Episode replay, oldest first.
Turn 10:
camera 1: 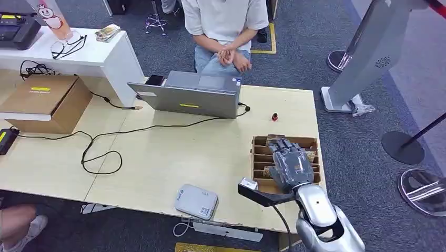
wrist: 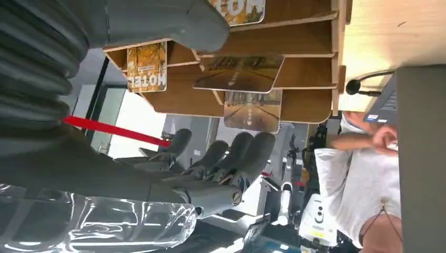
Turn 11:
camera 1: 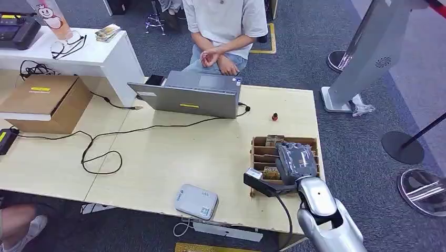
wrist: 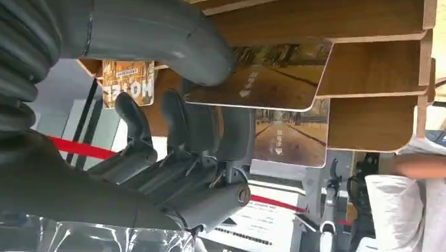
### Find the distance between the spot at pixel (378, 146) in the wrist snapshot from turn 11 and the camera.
about 5.4 inches

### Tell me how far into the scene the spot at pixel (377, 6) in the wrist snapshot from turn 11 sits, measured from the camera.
about 4.2 inches

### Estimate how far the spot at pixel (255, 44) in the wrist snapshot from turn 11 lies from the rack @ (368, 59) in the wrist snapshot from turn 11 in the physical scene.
about 2.1 inches

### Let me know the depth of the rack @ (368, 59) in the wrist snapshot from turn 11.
about 5.1 inches

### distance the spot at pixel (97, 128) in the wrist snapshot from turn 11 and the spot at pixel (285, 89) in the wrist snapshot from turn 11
about 133.5 inches

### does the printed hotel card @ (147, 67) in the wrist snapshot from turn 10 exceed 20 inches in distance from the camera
no

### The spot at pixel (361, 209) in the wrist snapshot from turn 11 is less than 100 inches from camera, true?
yes

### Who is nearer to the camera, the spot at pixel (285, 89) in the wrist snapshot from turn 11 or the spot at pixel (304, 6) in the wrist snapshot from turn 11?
the spot at pixel (285, 89) in the wrist snapshot from turn 11

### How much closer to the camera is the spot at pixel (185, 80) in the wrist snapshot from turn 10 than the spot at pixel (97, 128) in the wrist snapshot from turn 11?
115.6 inches

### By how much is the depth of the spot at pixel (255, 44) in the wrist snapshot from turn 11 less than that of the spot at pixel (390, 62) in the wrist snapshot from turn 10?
7.2 inches

